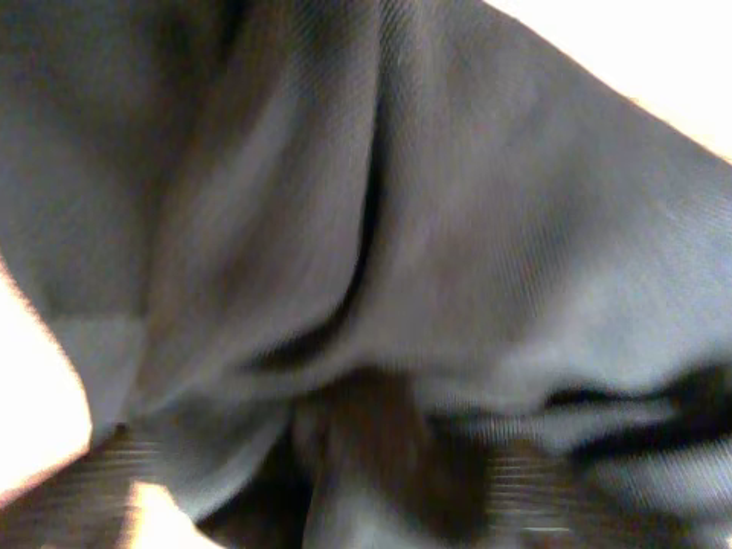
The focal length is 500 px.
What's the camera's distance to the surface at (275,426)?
About 11.8 cm
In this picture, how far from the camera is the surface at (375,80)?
About 8.4 cm
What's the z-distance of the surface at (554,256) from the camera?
About 10.6 cm
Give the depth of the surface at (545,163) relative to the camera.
About 10.0 cm
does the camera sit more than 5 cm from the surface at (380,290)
Yes
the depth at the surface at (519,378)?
About 11.8 cm
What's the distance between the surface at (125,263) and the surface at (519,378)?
About 9.5 cm
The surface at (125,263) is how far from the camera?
About 10.9 cm
